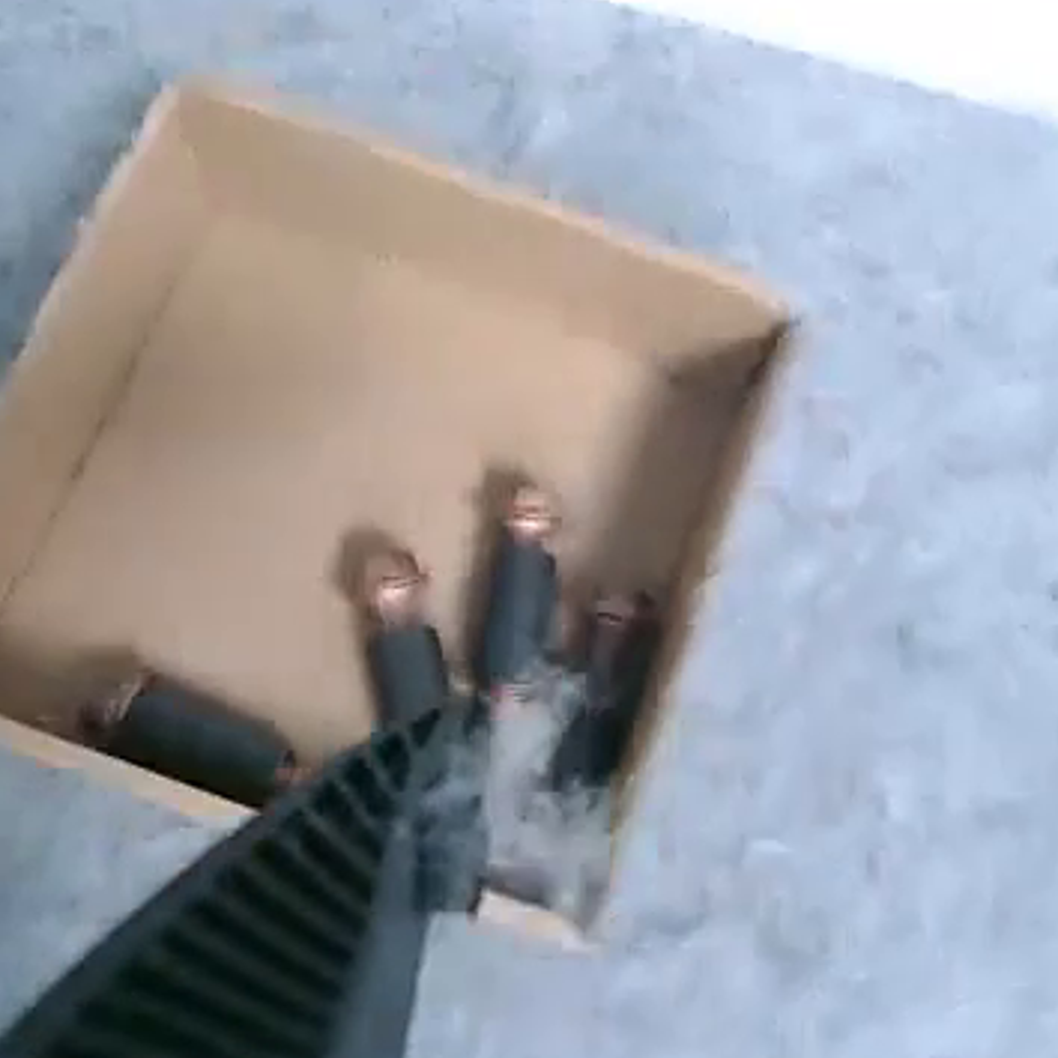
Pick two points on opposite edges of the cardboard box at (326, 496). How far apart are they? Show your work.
Actual size ~ 14.9 cm
Opposite edges: (212, 817), (444, 167)
Apparent size = sqrt((444 - 212)**2 + (817 - 167)**2) = 690 px
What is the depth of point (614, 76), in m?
0.38
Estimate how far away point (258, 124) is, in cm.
31.0
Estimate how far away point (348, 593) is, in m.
0.33
